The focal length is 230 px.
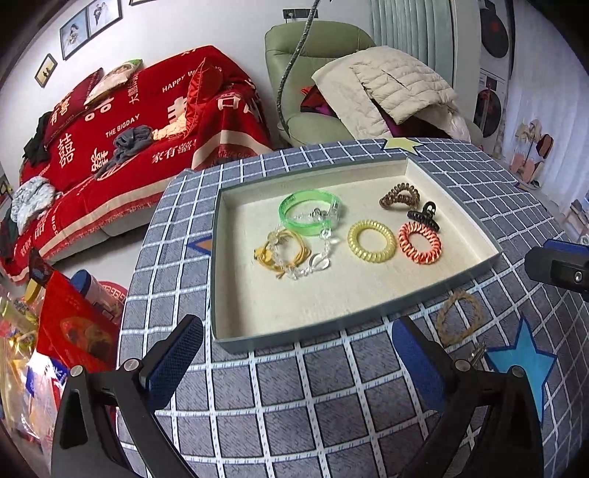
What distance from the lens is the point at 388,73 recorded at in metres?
0.516

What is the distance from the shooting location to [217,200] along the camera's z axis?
0.886 feet

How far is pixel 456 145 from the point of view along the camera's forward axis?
42.5cm

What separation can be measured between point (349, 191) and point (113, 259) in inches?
55.79

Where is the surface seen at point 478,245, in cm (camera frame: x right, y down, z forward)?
(21.6, -0.7, 20.8)

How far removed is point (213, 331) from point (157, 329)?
0.093 m

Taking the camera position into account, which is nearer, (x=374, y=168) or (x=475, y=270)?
(x=475, y=270)

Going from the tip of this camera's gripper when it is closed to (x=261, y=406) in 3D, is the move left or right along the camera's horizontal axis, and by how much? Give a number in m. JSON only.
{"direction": "left", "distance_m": 0.027}

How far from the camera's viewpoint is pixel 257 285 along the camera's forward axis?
0.218 metres

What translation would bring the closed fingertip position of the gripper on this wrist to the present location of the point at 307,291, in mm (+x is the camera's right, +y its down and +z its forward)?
(10, 2, 78)

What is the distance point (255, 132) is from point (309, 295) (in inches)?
31.30

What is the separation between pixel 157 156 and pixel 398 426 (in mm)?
1154

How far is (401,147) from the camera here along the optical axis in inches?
15.89

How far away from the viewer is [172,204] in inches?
13.29

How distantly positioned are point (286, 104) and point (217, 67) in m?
0.704

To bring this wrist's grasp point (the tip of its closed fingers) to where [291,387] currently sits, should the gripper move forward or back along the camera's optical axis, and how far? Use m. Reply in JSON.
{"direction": "forward", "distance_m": 0.024}

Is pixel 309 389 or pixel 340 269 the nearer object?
pixel 309 389

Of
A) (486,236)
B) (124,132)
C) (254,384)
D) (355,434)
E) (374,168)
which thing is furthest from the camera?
(124,132)

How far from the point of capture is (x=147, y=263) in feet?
0.822

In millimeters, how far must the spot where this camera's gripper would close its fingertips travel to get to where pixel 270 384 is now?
78

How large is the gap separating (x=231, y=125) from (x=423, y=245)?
2.649 feet

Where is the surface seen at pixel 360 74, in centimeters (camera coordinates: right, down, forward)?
(21.4, -59.4, 56.7)

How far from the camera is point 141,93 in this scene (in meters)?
0.953

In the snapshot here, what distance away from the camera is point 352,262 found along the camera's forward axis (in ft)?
0.734

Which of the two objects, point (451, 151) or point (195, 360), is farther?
point (451, 151)

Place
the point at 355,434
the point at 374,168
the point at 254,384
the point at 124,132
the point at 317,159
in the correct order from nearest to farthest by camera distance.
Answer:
1. the point at 355,434
2. the point at 254,384
3. the point at 374,168
4. the point at 317,159
5. the point at 124,132

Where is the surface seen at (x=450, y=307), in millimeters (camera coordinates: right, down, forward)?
(147, 53, 178)
